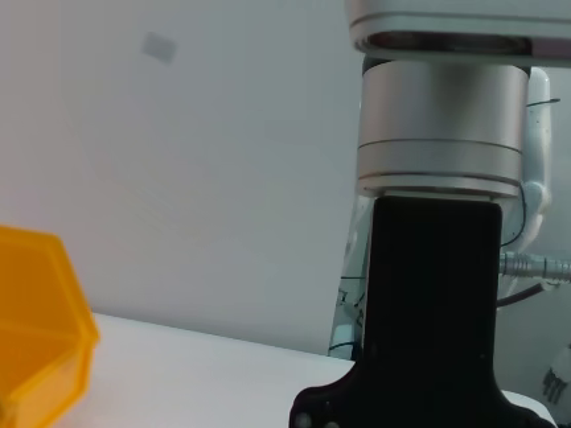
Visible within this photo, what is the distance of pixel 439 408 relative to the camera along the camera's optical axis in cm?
23.0

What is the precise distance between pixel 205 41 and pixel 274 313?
266 millimetres

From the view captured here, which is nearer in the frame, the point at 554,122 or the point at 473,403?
the point at 473,403

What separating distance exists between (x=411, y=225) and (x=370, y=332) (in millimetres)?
33

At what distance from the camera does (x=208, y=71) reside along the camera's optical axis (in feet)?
2.479

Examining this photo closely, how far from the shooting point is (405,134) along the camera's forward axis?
223mm

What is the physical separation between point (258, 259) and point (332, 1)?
247 millimetres

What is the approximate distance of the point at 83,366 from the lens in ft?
1.609

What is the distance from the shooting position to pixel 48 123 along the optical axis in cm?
77.1

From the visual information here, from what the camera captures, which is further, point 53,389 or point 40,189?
point 40,189

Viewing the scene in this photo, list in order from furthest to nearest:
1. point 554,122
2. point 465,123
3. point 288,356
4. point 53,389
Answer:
point 554,122 → point 288,356 → point 53,389 → point 465,123

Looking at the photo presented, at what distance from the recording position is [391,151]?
225 millimetres

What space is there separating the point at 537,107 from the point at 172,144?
168.5cm

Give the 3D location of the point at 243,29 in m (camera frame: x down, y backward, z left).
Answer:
(-0.170, -0.749, 0.038)

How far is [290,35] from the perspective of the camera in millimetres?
746

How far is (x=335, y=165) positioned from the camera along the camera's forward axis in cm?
75.8

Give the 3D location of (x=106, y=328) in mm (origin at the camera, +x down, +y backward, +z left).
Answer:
(105, -734, 165)

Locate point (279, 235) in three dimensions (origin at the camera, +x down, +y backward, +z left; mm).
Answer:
(21, -769, 6)

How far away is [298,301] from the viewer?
0.774m

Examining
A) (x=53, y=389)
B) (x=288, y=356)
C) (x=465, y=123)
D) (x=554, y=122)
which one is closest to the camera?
(x=465, y=123)

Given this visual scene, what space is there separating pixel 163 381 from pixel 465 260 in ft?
1.421

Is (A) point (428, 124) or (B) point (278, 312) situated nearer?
(A) point (428, 124)

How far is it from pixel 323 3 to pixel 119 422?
41.7cm
